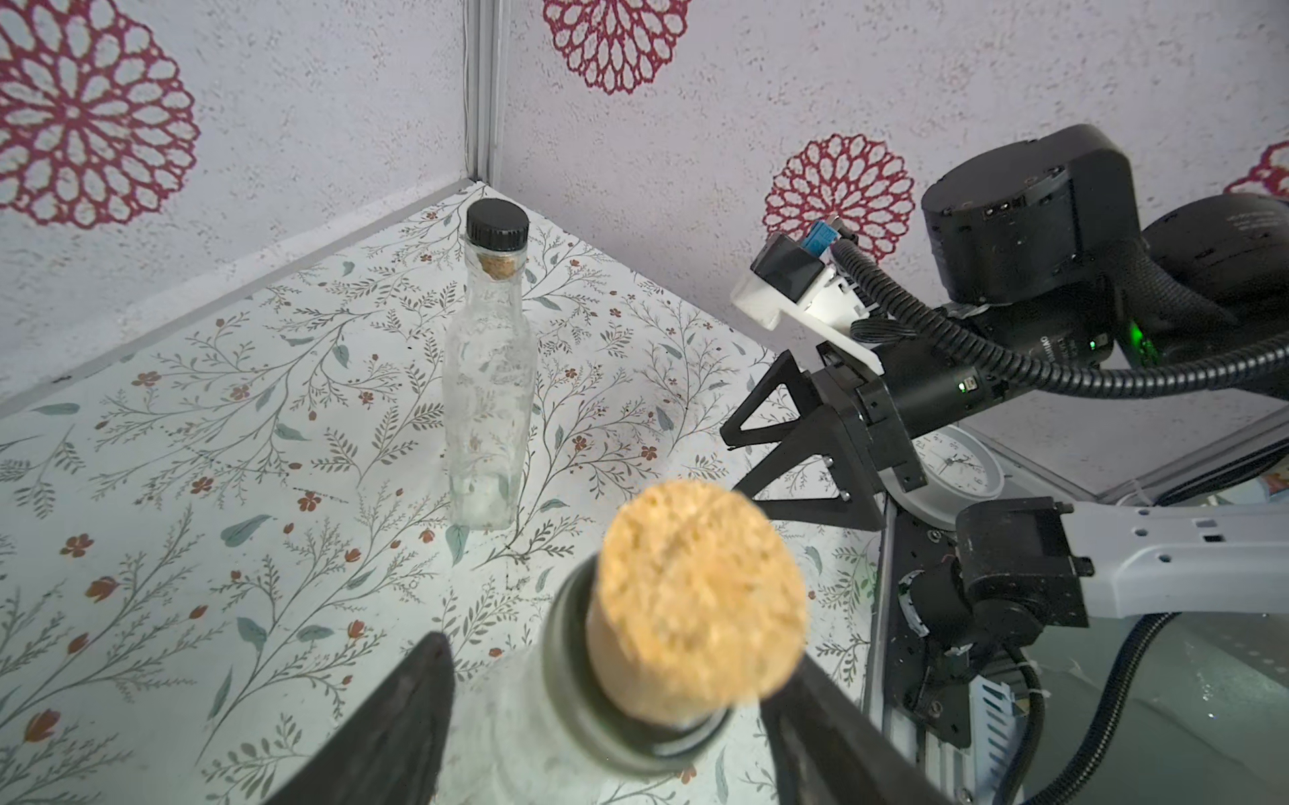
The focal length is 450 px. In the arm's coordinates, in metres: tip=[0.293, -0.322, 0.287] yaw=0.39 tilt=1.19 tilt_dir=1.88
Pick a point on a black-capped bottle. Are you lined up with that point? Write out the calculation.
Black-capped bottle: at (488, 377)
Where the gripper would land if lowered straight down: (525, 761)
Error right in the image ≈ -0.053 m
Error up in the image ≈ 0.150 m
Image right, in the arm's axes = (cos(yaw), sin(yaw)) = (cos(0.39), sin(0.39)) = (0.925, 0.380)
Image up, in the arm's axes = (-sin(yaw), cos(yaw)) = (-0.380, 0.925)
Move = error right × image right + error up × image up = -0.053 × (0.925, 0.380) + 0.150 × (-0.380, 0.925) = (-0.106, 0.119) m
New position = tip + move = (0.293, -0.322) + (-0.106, 0.119) = (0.187, -0.203) m
Length of the move = √((-0.106)² + 0.119²) = 0.159 m
Lined up (within 0.02 m)? 0.159 ≥ 0.02, so no
